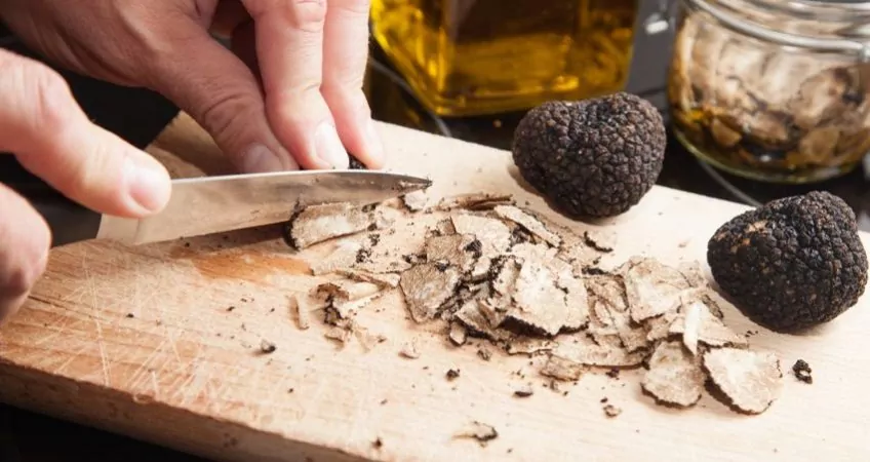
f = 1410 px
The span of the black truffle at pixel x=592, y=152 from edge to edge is 4.4 cm.
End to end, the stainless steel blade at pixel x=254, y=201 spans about 9.2 cm.
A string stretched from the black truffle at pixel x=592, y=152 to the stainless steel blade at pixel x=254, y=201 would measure 9.8 cm.
